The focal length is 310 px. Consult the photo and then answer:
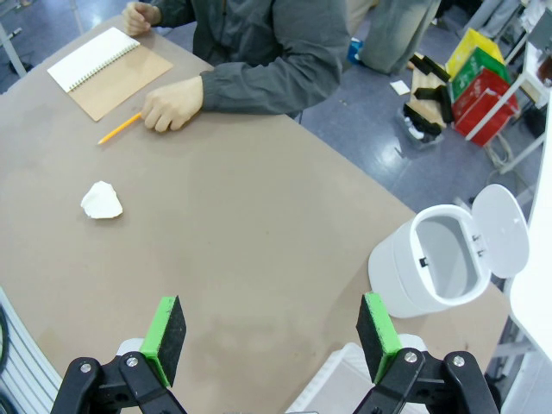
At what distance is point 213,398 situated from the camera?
37.4cm

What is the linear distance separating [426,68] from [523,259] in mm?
2319

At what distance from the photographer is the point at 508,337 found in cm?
134.7

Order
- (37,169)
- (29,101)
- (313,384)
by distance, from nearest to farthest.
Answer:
(313,384)
(37,169)
(29,101)

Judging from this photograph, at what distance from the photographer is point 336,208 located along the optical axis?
0.510m

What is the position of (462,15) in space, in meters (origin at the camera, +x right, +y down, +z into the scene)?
(2.287, -2.465, 2.774)

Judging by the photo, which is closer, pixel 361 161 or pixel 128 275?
pixel 128 275

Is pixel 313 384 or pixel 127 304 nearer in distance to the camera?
pixel 313 384

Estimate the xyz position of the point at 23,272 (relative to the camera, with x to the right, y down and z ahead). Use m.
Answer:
(-0.420, 0.093, 0.392)

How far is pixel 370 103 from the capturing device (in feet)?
6.026

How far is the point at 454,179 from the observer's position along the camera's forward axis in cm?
170.6

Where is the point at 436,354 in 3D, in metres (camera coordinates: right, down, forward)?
(0.262, 0.227, 0.430)

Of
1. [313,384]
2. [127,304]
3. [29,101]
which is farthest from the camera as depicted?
[29,101]

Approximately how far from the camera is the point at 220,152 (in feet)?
1.714

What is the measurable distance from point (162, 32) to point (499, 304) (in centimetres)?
238.0

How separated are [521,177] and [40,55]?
3.756 metres

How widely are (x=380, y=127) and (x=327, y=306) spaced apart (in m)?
1.583

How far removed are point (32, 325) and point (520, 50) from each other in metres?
3.996

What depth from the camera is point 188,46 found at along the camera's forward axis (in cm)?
182.6

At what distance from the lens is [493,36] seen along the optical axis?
225.6 centimetres

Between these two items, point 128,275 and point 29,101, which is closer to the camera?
point 128,275

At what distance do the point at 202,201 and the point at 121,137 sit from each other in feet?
0.677

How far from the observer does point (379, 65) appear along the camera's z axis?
188.0 centimetres
